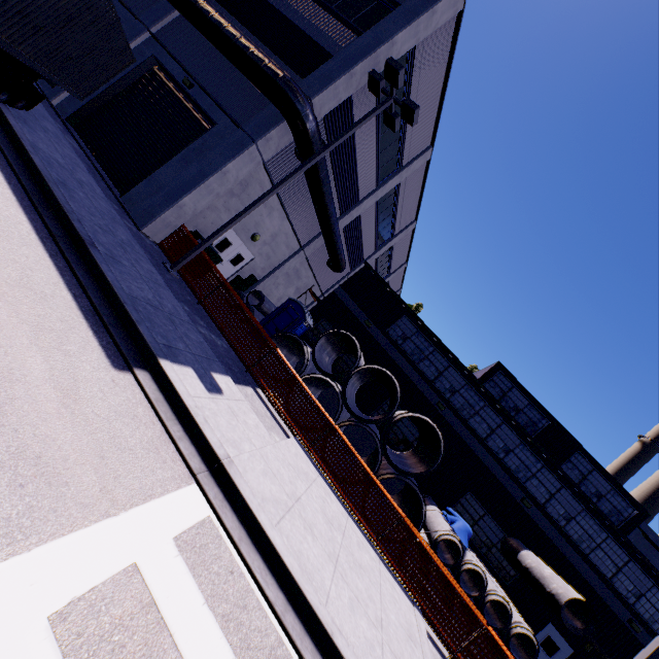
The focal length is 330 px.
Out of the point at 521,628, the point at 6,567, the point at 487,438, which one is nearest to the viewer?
the point at 6,567

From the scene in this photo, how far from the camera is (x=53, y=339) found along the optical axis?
410cm

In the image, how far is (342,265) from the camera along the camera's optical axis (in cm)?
2141

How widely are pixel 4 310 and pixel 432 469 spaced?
1094 cm

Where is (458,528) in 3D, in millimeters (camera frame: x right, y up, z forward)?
(4694, -7237, 11969)

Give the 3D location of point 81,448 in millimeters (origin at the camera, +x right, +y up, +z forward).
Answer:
(-2512, -1206, 3342)

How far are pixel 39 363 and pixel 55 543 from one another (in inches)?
78.8

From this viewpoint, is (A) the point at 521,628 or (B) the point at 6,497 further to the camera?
(A) the point at 521,628

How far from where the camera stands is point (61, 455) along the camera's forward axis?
3.09m

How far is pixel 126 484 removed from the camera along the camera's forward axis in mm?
3506

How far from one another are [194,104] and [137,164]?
335cm

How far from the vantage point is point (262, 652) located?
11.5 feet

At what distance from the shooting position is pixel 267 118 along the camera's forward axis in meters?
11.8

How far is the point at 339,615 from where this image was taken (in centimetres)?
481

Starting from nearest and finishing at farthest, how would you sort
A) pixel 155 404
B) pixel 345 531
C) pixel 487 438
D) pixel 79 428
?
1. pixel 79 428
2. pixel 155 404
3. pixel 345 531
4. pixel 487 438

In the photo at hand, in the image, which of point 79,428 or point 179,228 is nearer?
point 79,428

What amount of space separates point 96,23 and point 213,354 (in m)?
8.41

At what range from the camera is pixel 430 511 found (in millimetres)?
14008

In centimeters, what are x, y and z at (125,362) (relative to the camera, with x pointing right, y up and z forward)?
(-318, -52, 512)

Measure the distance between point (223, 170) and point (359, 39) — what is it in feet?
22.9

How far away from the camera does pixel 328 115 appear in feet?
43.0

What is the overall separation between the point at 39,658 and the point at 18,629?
0.72 ft

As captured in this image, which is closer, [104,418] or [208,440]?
[104,418]
